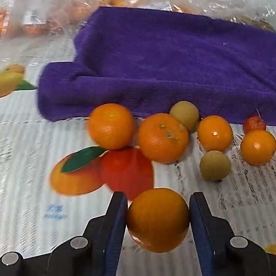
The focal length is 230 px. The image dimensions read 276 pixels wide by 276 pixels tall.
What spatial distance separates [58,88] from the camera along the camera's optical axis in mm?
192

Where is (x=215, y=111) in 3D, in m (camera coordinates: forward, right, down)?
(0.215, 0.075, -0.026)

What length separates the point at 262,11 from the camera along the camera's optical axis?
0.32 metres

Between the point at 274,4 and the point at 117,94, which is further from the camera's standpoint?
the point at 274,4

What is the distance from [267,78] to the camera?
282 millimetres

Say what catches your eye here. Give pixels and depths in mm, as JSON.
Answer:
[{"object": "purple towel", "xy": [192, 66], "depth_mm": 285}]

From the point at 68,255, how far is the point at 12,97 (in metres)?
0.22

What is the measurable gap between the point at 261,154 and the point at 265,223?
0.06 m

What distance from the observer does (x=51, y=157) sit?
0.19 metres

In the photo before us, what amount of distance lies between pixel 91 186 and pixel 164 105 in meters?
0.10

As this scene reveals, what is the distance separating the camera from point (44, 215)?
0.15 m

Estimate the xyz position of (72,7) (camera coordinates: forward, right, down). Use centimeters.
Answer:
(31.7, -10.8, -20.6)

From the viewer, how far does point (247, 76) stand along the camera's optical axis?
0.927ft

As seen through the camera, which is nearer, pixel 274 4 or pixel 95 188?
pixel 95 188

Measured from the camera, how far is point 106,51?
281 millimetres

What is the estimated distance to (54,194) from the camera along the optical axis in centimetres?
16.6

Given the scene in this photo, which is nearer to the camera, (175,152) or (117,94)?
(175,152)

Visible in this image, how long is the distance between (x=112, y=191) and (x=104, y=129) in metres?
0.05
